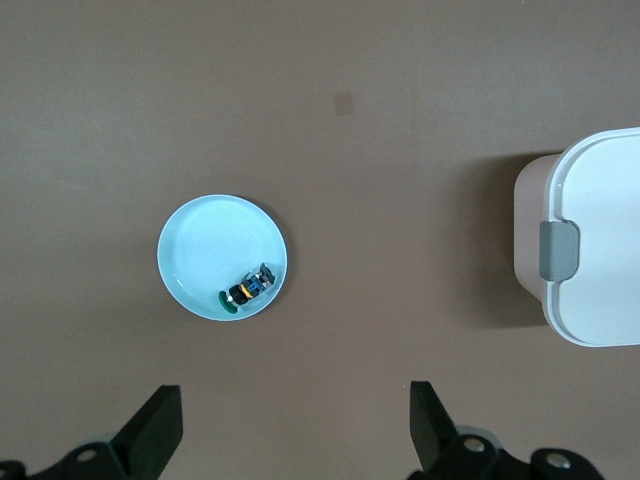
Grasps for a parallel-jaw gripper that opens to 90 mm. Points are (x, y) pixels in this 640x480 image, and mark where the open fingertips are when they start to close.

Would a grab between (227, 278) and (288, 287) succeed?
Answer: Yes

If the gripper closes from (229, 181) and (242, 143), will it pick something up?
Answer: No

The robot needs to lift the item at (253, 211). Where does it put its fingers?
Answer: [[238, 272], [271, 308]]

